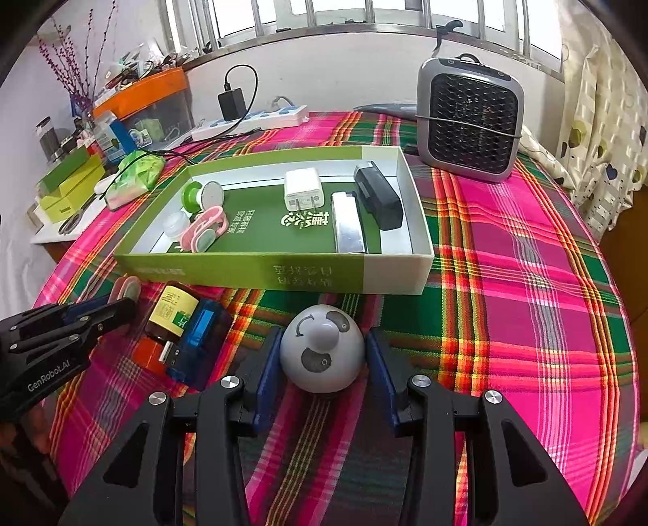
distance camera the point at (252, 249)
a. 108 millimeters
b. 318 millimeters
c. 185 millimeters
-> c
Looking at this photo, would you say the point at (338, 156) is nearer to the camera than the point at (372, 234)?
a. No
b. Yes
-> a
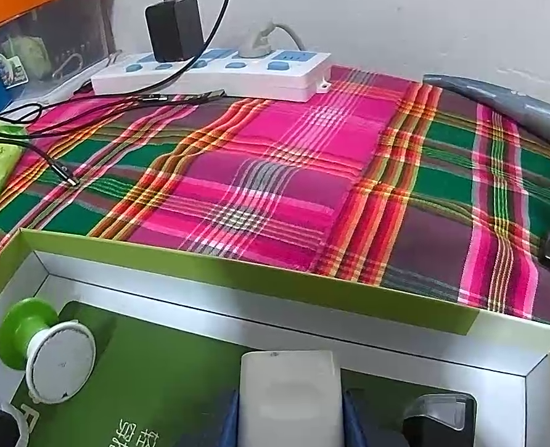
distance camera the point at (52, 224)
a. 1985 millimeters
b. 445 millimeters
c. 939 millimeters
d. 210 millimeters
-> d
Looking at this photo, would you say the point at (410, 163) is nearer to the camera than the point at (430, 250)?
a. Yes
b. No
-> b
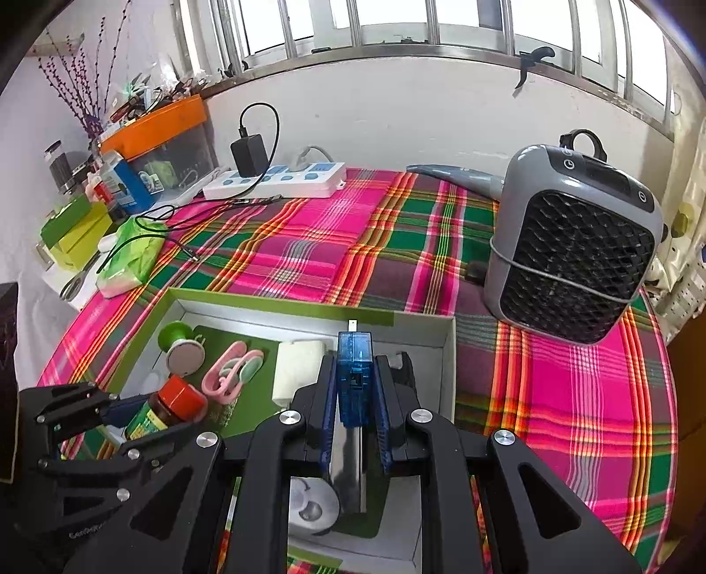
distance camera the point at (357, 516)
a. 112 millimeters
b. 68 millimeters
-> a
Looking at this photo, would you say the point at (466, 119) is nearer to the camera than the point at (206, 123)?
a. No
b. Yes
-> b
